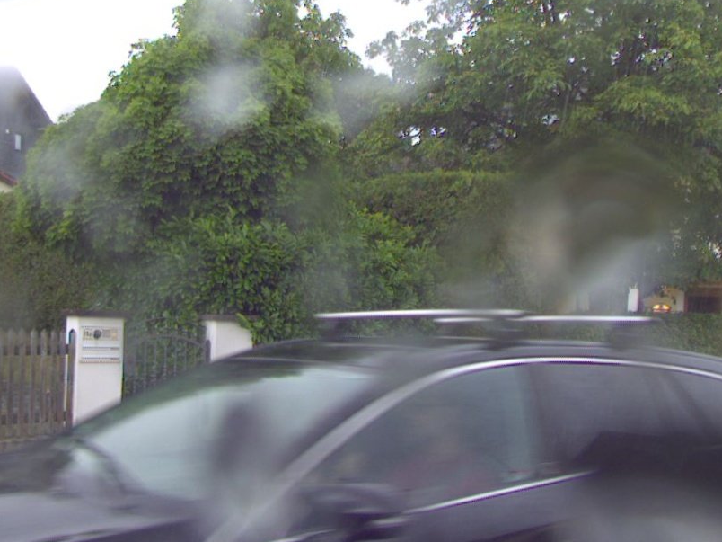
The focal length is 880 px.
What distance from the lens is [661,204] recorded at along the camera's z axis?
15.8m

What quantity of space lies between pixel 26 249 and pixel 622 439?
57.9ft

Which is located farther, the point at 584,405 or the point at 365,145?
the point at 365,145

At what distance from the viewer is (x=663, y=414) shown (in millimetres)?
4022

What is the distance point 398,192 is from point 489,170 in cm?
131

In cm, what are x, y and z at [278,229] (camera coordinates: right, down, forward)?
(-93, -44, 987)

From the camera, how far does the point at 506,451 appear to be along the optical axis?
364 centimetres

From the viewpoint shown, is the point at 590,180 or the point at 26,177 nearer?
the point at 26,177

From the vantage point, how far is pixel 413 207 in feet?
41.2

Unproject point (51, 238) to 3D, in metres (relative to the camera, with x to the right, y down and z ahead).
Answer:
(-3.81, -0.40, 10.59)

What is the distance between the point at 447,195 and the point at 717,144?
16.7 feet

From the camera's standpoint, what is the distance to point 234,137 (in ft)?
30.8

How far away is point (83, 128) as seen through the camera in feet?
31.5

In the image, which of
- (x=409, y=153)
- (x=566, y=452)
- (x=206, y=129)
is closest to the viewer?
(x=566, y=452)

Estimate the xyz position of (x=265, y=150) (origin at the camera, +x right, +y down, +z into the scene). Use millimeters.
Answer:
(-1061, -1264, 9752)

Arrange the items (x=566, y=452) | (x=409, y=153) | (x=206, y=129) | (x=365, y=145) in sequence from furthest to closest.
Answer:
(x=409, y=153) → (x=365, y=145) → (x=206, y=129) → (x=566, y=452)

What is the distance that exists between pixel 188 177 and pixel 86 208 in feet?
3.78

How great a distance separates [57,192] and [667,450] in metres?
7.67

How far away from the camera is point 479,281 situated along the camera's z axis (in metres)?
12.1

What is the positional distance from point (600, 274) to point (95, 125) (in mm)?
7771

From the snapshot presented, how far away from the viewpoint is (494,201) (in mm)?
12038

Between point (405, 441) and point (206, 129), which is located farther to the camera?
point (206, 129)

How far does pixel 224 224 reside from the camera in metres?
9.62
